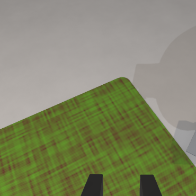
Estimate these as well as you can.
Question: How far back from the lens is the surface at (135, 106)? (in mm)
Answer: 319 millimetres

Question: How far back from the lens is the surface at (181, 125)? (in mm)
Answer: 292 millimetres

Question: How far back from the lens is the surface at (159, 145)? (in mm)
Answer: 277 millimetres

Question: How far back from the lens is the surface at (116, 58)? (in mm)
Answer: 389 millimetres

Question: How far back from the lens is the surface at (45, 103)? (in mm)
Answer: 345 millimetres

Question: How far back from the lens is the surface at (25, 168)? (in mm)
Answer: 283 millimetres

